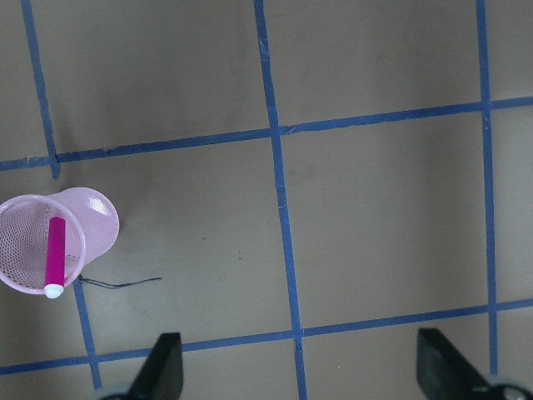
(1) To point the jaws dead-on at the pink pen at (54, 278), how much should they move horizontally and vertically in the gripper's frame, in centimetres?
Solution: Go 19.9 centimetres to the left and 3.0 centimetres down.
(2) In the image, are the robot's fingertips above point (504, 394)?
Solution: Yes.
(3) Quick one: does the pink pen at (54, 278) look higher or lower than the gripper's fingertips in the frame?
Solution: In the frame, the pink pen at (54, 278) appears higher than the gripper's fingertips.
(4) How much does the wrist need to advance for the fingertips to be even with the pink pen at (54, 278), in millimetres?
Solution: Looks like 174 millimetres.
